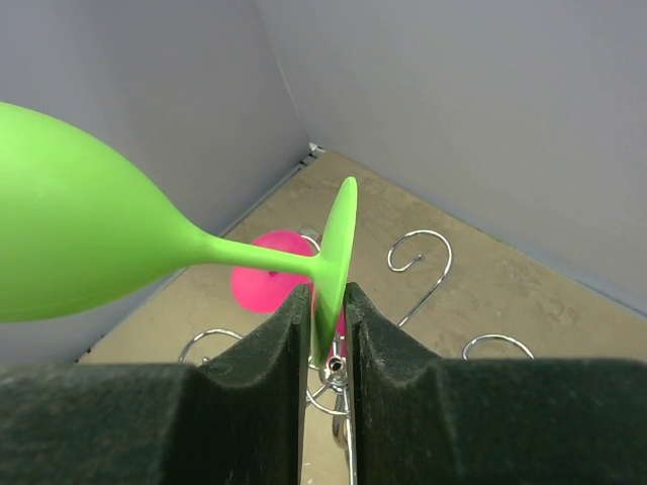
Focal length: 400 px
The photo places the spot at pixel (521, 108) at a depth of 48.1cm.
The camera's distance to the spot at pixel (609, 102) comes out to 40.0cm.
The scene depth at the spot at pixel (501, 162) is 56.4cm.
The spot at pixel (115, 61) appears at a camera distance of 61.2cm.
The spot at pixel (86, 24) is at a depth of 56.6cm.
